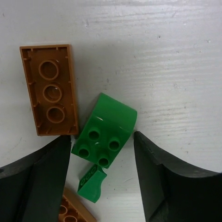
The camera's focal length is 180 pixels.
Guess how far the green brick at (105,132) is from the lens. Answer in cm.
13.0 centimeters
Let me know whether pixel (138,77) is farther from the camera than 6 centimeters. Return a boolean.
true
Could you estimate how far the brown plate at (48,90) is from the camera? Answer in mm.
129 millimeters
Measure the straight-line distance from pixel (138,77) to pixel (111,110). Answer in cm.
3.2 centimeters
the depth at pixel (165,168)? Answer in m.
0.075 meters
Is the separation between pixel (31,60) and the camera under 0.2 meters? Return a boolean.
true
